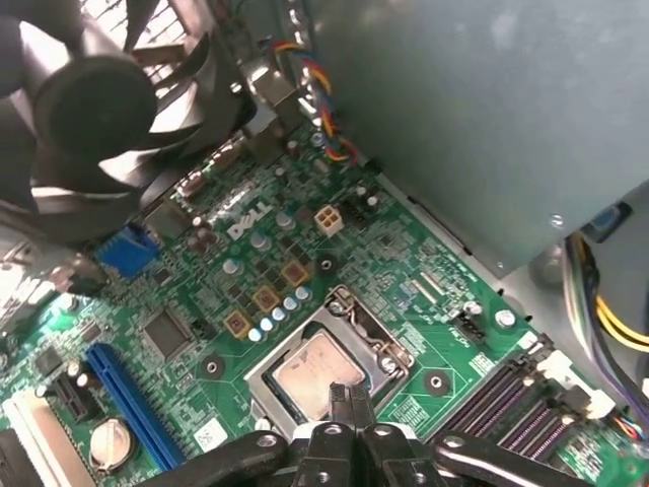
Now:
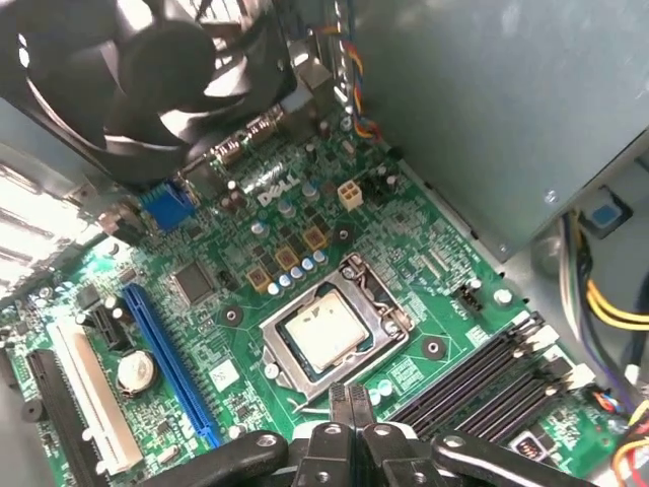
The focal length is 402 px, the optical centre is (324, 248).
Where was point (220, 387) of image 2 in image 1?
[207, 449]
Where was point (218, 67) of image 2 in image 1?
[163, 96]
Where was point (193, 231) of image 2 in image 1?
[159, 276]
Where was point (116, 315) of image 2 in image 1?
[81, 382]
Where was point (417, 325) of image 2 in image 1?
[416, 358]
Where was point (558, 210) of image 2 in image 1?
[566, 234]
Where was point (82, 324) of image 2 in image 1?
[43, 396]
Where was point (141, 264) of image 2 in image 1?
[105, 318]
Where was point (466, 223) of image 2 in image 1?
[457, 238]
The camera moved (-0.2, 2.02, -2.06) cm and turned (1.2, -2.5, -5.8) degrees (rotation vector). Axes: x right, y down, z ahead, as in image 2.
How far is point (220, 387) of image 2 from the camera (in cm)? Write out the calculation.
In image 1: (207, 449)
Lens distortion: small
Without the rotation = (207, 449) rotated by (-1.2, 2.5, 5.8) degrees = (205, 445)
Disparity in y = 445 - 387 = 58 px
Pixels from centre = 445 - 248 = 197 px
Depth = (focal length · move down - pixels from centre · move ahead) / disparity = (402 · 2.02 - 197 · (-2.06)) / 58 = (812.04 - (-405.82)) / 58 = 1217.86 / 58 = 21.0 cm
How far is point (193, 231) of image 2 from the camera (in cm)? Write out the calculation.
In image 1: (159, 276)
Lens distortion: small
Without the rotation = (159, 276) rotated by (-1.2, 2.5, 5.8) degrees = (177, 268)
Disparity in y = 268 - 231 = 37 px
Pixels from centre = 268 - 248 = 20 px
Depth = (focal length · move down - pixels from centre · move ahead) / disparity = (402 · 2.02 - 20 · (-2.06)) / 37 = (812.04 - (-41.2)) / 37 = 853.24 / 37 = 23.1 cm
